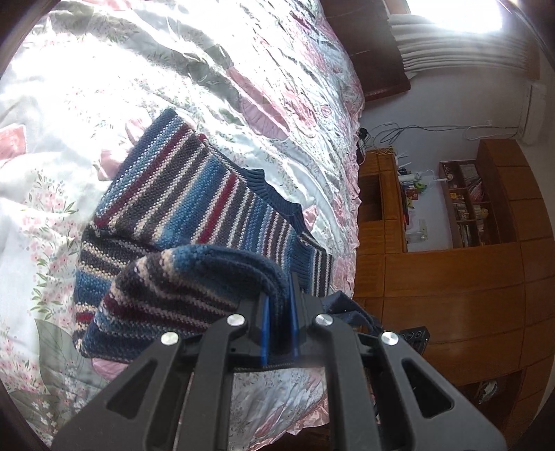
Guess how far point (418, 245) is from the lens. Round it. Spell it out. -> One hundred ninety-six centimetres.
Guess how far point (324, 262) is from the lens. Round it. Spell it out. -> Fifty-two centimetres.
Guess how far point (419, 313) is from the lens. Round it. Spell it out. -> One hundred twenty-seven centimetres.
Guess how far point (390, 224) is from the lens. Round it. Spell it out. -> One hundred seventy-one centimetres.
Guess how far point (332, 252) is from the lens. Round it. Spell it out. -> Sixty-two centimetres.
Guess how far point (177, 227) is from the lens. Round it. Spell it out. -> Twenty-three centimetres.
